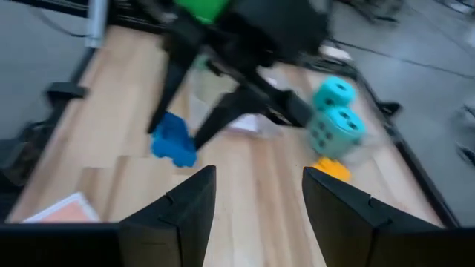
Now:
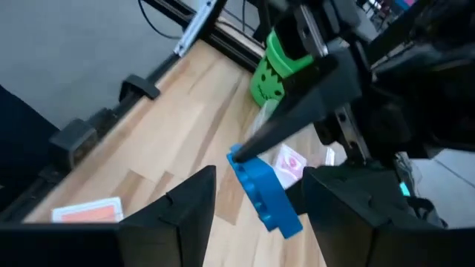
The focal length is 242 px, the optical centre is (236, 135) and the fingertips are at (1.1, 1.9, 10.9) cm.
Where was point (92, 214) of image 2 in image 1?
[60, 213]
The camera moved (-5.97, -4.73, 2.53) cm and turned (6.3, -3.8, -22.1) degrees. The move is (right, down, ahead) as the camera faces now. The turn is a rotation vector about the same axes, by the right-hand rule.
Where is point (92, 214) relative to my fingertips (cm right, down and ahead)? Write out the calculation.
In image 1: (60, 213)
Lens distortion: small
Without the rotation = (60, 213) rotated by (-6.3, 3.8, 22.1) degrees = (58, 170)
Parallax in y = 170 - 214 = -44 px
Pixels from centre = 170 - 135 = 35 px
Depth = (focal length * move down - pixels from centre * move ahead) / parallax = (242 * (-4.73) - 35 * 2.53) / (-44) = (-1144.66 - 88.55) / (-44) = -1233.21 / (-44) = 28.0 cm
Right of the camera ≈ -16.9 cm
Down from the camera ≈ 9.3 cm
Offset = (right, down, depth) - fingertips = (-16.9, 9.3, 28.0) - (1.1, 1.9, 10.9) = (-18.0, 7.4, 17.1) cm
Would the fingertips close on that exact spot? no
